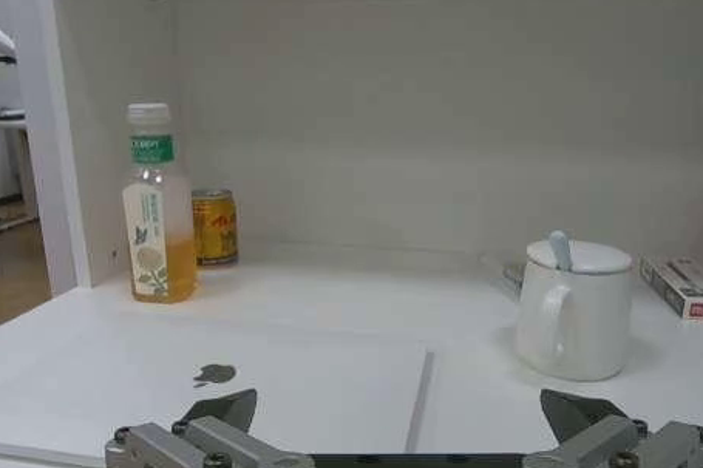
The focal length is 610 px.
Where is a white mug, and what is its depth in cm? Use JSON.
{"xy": [573, 322], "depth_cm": 47.1}
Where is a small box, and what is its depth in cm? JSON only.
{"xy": [697, 295], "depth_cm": 61.2}
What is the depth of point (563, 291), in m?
0.459
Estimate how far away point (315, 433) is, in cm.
39.3
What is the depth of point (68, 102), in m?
0.620
